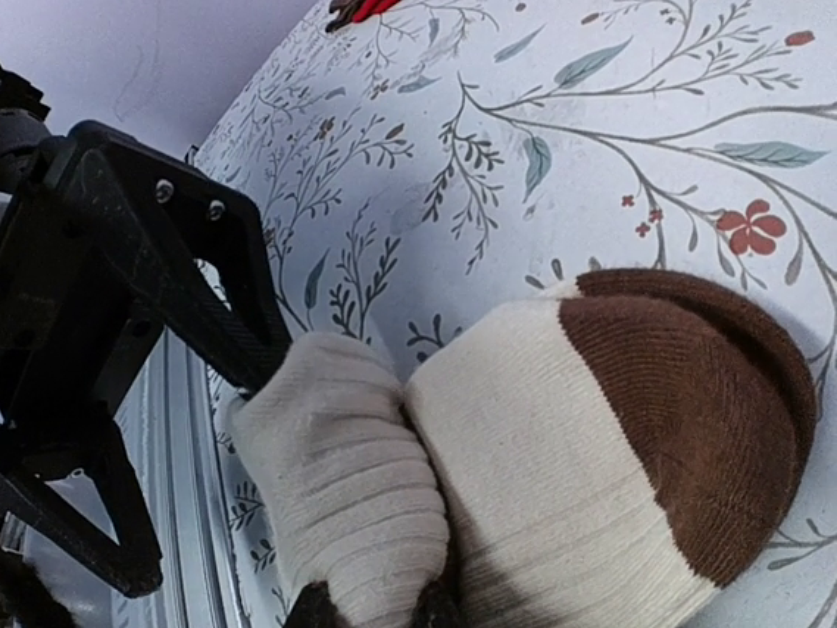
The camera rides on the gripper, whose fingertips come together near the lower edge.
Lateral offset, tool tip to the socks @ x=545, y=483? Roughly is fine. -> I'd say 0.03 m to the right.
